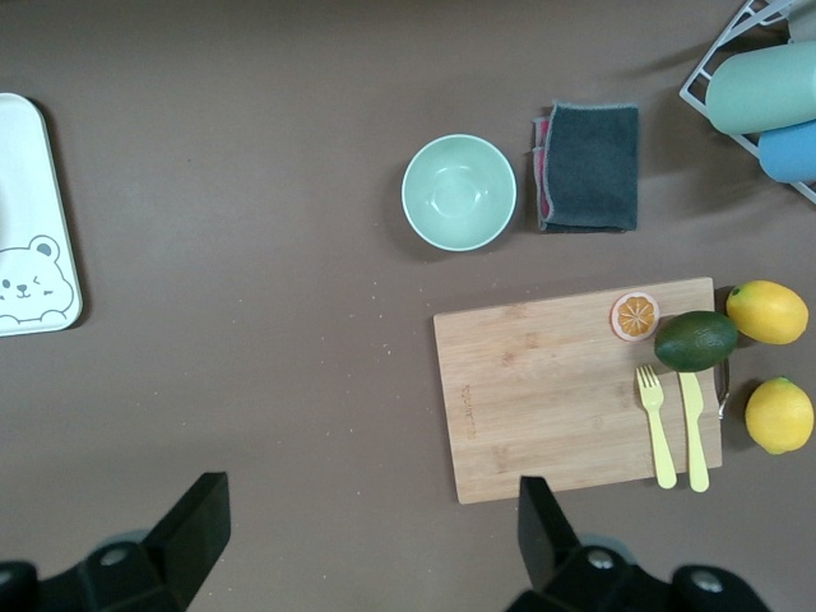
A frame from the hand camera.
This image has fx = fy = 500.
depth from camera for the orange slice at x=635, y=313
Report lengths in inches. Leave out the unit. 22.5
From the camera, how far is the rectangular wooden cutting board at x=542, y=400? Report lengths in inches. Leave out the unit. 23.2
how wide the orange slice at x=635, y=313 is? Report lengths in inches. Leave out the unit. 2.2
